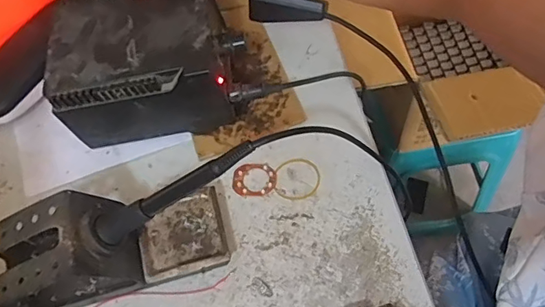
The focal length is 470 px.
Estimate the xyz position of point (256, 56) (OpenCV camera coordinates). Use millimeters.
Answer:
(-16, -99, 494)

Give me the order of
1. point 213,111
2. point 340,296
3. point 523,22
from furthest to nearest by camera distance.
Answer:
point 213,111, point 340,296, point 523,22

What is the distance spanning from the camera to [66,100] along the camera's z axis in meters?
0.400

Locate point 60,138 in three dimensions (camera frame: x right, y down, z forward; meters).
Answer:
(-0.199, -0.014, 0.468)

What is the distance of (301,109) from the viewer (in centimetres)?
46.1

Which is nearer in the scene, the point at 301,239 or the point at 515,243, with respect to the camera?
the point at 515,243

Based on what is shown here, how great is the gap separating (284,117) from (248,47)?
9.5 cm

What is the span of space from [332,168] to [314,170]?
0.017 meters

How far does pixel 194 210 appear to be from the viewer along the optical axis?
0.415m

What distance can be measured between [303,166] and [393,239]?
0.106m

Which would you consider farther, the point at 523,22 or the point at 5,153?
the point at 5,153

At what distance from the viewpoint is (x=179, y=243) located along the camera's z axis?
40.3cm

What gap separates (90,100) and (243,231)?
166 millimetres

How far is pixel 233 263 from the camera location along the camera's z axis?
399mm

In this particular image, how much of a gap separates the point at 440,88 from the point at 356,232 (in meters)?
0.308

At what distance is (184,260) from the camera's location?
15.61 inches

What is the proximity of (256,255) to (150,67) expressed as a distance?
0.581 feet

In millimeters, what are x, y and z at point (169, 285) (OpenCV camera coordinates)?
(-85, 110, 396)

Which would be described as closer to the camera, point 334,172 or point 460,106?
point 334,172

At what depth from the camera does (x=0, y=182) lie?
0.456 meters

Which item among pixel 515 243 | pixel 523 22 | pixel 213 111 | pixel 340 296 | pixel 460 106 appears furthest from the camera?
pixel 460 106

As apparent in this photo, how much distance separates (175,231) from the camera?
408 millimetres

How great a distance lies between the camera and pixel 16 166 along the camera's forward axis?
461 mm
